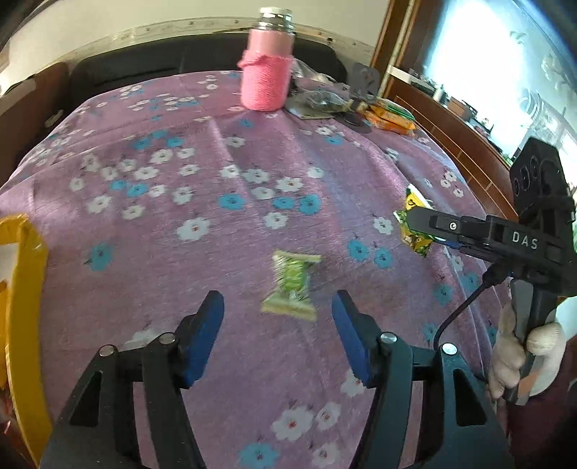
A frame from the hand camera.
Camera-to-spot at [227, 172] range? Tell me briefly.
It's roughly 214 millimetres from the lens.
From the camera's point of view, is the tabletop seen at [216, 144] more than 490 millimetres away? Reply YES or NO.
NO
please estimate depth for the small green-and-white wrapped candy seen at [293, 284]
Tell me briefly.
156 millimetres.
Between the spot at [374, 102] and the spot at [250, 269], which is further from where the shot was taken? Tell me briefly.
I think the spot at [374, 102].
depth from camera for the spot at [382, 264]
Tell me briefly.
Its depth is about 183 millimetres.
